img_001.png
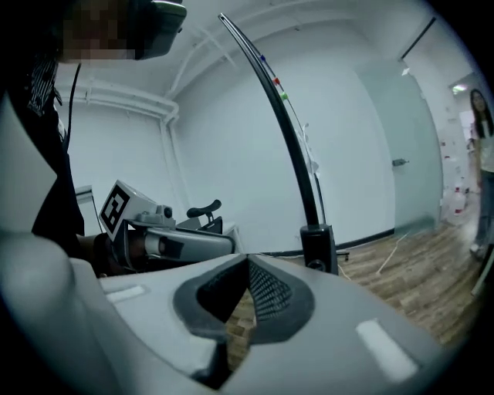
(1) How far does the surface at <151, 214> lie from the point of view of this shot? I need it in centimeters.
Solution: About 13.8 centimetres from the camera.
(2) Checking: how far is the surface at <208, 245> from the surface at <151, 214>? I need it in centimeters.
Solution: They're about 9.9 centimetres apart.
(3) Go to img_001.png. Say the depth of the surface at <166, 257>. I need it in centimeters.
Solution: Depth: 11.1 centimetres.
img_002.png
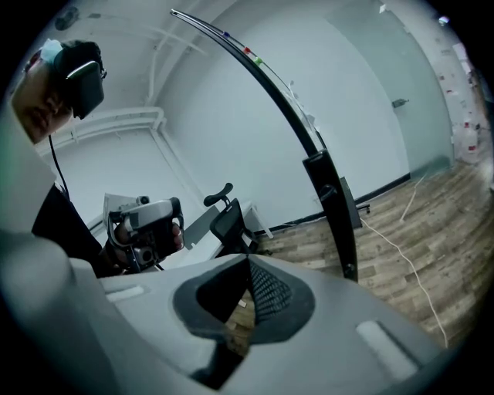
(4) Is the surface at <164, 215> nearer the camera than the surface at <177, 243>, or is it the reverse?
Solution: The surface at <164, 215> is closest.
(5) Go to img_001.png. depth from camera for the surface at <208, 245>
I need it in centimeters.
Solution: Looks like 12.4 centimetres.
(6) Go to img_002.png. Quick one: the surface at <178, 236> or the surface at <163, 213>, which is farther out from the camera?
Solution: My answer is the surface at <178, 236>.
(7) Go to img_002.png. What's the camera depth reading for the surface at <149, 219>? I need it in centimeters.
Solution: Roughly 12.4 centimetres.
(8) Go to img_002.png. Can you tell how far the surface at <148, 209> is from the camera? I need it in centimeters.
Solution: 12.4 centimetres.
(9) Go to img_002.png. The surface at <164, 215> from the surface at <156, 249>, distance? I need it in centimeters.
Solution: roughly 7.9 centimetres
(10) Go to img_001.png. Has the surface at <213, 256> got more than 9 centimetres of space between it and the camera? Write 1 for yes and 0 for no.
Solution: 1
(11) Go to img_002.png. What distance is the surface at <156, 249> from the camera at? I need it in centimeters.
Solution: It's 15.3 centimetres away.
